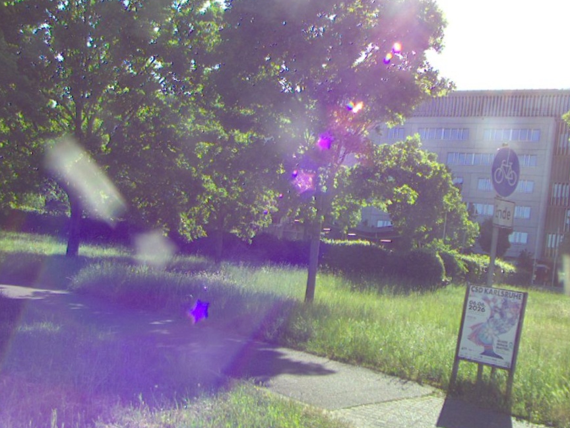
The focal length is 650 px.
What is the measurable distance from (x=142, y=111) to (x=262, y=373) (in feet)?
62.6

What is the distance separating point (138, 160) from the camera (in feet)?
67.4

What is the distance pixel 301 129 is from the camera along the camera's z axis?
18.9 m

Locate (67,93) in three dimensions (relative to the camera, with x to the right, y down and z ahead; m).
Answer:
(-8.11, -4.30, 23.94)

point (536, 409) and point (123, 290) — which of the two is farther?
point (123, 290)

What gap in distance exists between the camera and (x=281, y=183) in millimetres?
16362

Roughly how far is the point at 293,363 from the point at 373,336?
168cm

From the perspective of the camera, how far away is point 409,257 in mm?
37791

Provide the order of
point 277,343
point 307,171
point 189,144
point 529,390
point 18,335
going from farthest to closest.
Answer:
point 189,144 → point 307,171 → point 277,343 → point 529,390 → point 18,335

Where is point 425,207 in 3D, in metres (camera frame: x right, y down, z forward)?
(8.36, -0.33, 40.35)

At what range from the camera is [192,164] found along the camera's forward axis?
22.2 meters

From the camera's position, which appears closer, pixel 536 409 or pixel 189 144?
pixel 536 409

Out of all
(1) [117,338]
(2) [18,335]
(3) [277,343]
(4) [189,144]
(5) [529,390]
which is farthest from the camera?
(4) [189,144]

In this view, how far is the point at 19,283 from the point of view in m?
14.3

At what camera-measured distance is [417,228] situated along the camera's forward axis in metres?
42.2

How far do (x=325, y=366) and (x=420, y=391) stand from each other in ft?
4.18

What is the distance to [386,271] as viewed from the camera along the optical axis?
124 feet

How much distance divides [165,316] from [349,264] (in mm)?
27941

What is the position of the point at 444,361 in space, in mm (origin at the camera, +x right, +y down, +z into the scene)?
(1994, 1799, 8326)

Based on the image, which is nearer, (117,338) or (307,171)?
(117,338)

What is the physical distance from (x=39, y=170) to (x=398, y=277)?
887 inches

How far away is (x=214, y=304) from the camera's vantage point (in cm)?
1122

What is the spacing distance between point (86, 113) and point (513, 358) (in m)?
19.0
